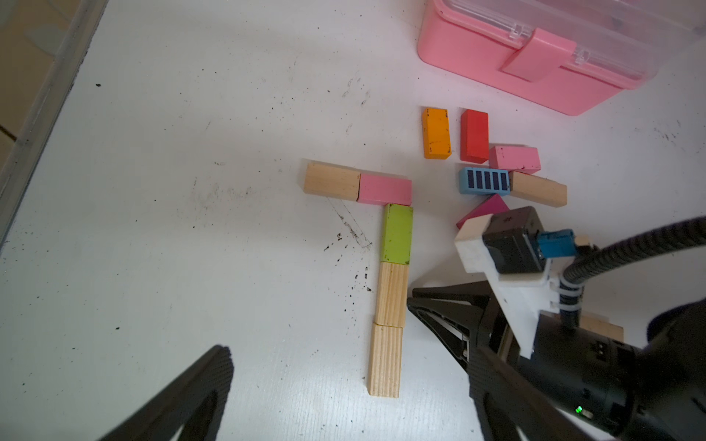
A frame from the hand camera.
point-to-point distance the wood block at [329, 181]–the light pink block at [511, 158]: 0.226 metres
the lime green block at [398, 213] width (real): 0.031 metres
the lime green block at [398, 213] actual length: 0.059 metres
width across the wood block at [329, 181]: 0.033 metres
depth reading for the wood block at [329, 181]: 0.266 metres
